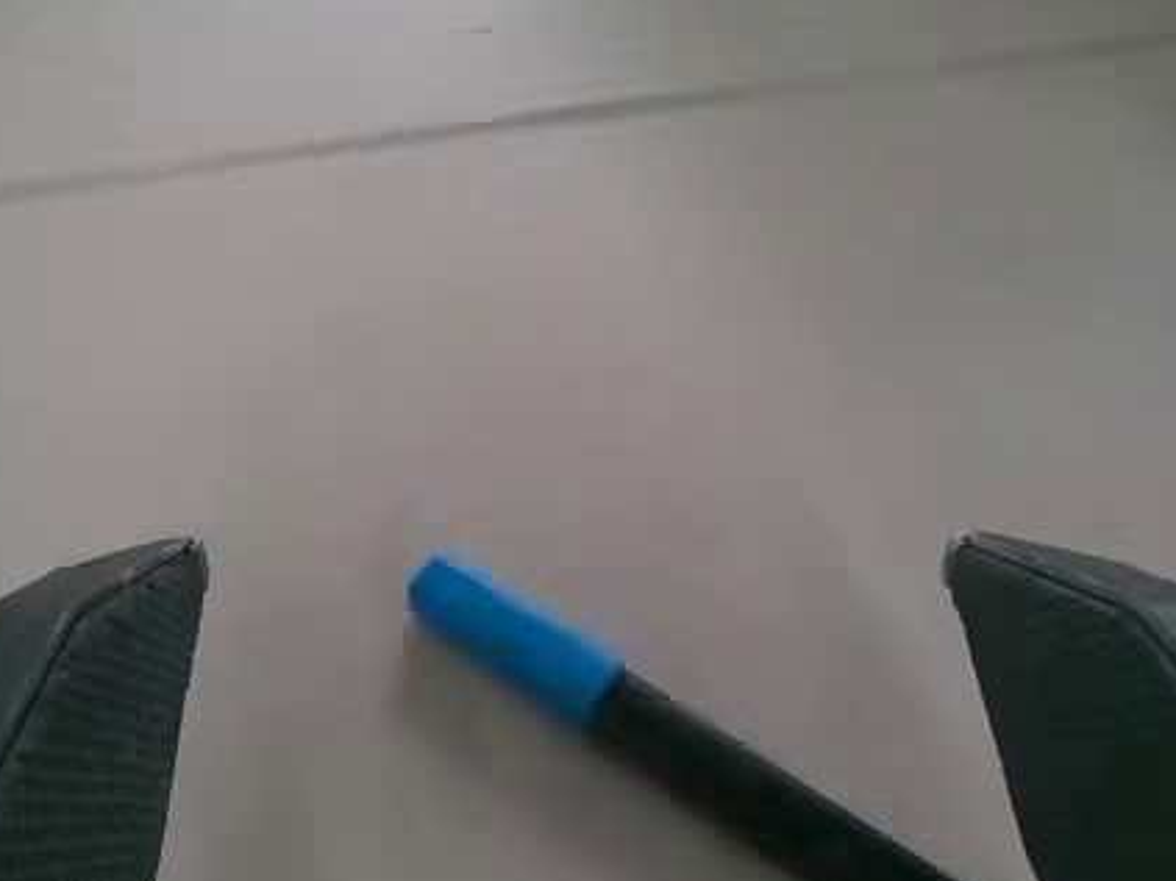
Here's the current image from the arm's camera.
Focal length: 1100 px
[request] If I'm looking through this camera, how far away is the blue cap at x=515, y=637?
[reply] Approximately 16.1 centimeters.
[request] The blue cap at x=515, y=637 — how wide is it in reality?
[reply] Approximately 1.2 centimeters.
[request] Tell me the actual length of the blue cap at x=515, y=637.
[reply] Approximately 3.5 centimeters.
